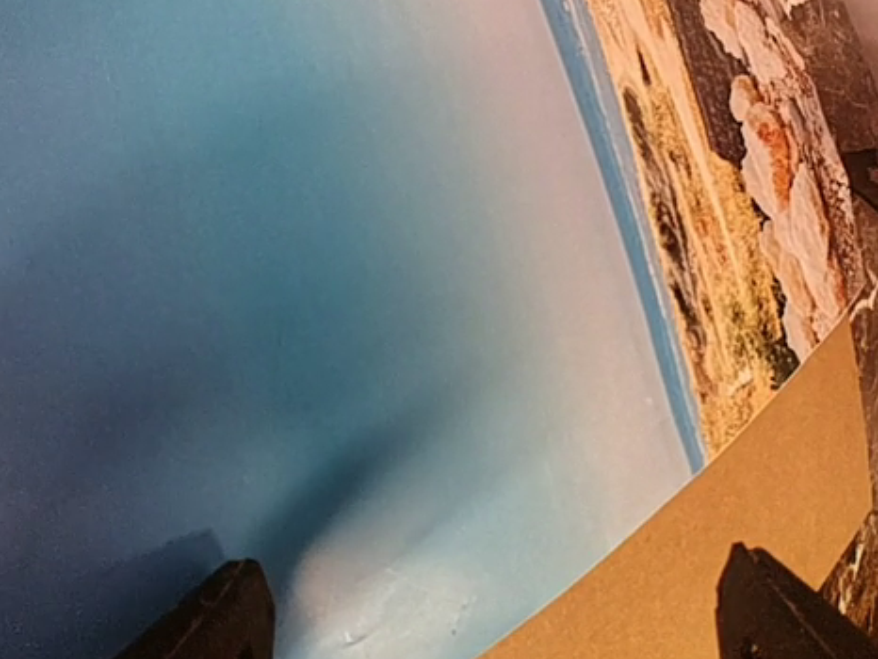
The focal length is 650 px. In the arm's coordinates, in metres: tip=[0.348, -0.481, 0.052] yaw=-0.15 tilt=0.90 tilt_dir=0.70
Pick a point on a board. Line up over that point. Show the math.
Board: at (743, 514)
Going straight down, the gripper lands at: (385, 553)
Offset right in the picture ≈ 0.138 m
Offset up in the picture ≈ -0.015 m (measured in the arm's xy plane; from this camera angle, the point appears above the landing spot)
Picture right, in the arm's axes = (cos(yaw), sin(yaw)) = (cos(-0.15), sin(-0.15)) = (0.989, -0.149)
Picture up, in the arm's axes = (-sin(yaw), cos(yaw)) = (0.149, 0.989)
Move = offset right · picture right + offset up · picture up = 0.138 · (0.989, -0.149) + (-0.015) · (0.149, 0.989) = (0.134, -0.035) m
Target = tip + move = (0.348, -0.481) + (0.134, -0.035) = (0.482, -0.516) m
Length of the move = √(0.134² + (-0.035)²) = 0.138 m
Lined up before the move (within 0.02 m)? 0.138 ≥ 0.02, so no
